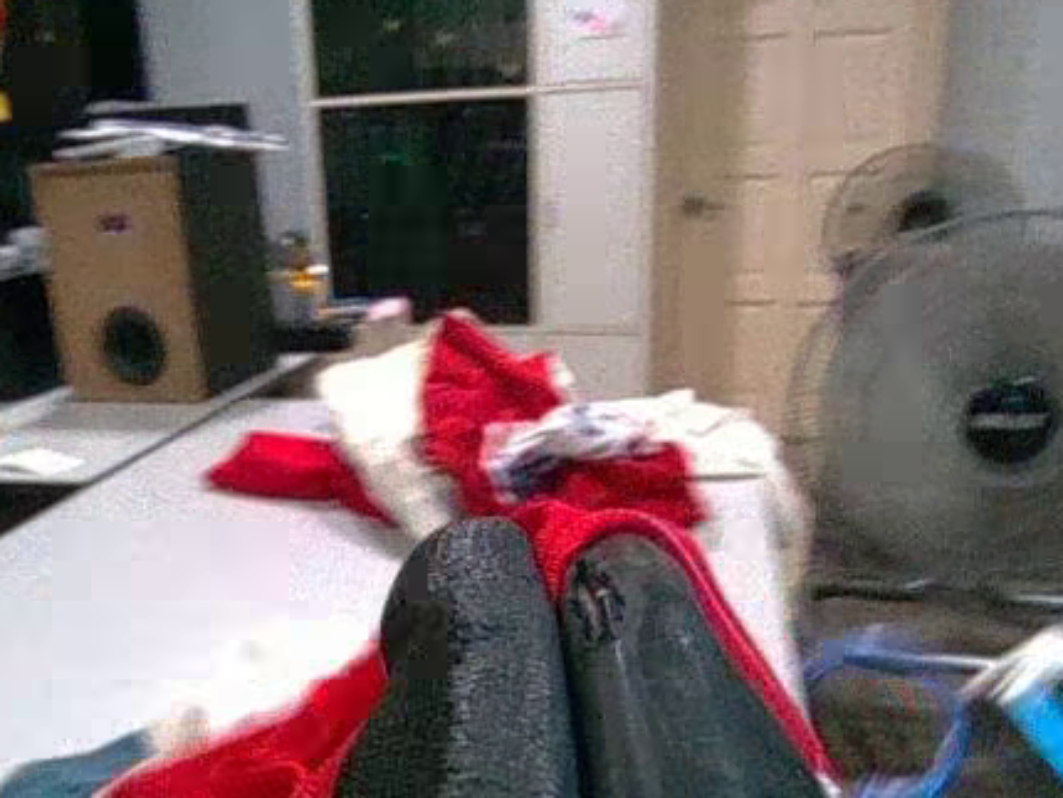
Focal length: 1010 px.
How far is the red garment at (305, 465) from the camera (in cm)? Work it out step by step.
Real size ≈ 6.5 cm
Endpoints: (299, 498), (312, 437)
Apparent size = √((312 - 299)² + (498 - 437)²) = 62 px
Depth = focal length × real size / apparent size = 1010 × 6.5 / 62 = 105.9 cm
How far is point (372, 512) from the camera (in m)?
0.94
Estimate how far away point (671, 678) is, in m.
0.07
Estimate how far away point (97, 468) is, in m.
1.11
